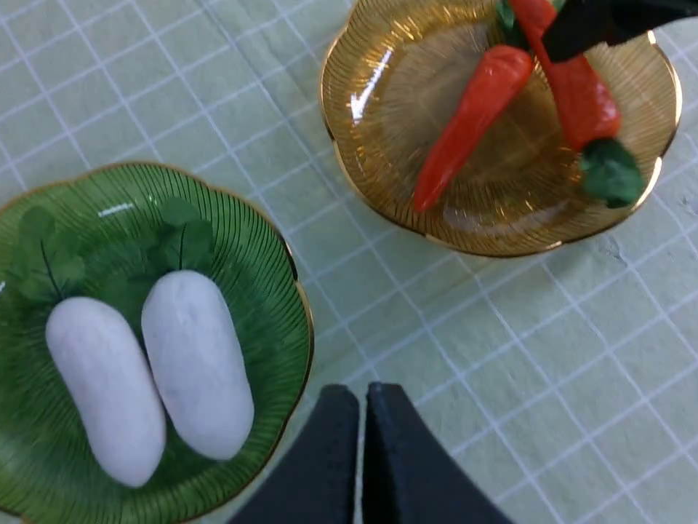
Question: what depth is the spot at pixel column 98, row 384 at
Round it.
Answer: 39 cm

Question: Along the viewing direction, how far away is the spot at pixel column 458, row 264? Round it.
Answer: 47 cm

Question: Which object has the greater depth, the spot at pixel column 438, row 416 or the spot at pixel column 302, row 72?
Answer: The spot at pixel column 302, row 72

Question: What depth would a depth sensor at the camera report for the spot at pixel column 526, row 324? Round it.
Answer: 46 cm

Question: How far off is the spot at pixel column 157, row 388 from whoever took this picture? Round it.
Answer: 41 cm

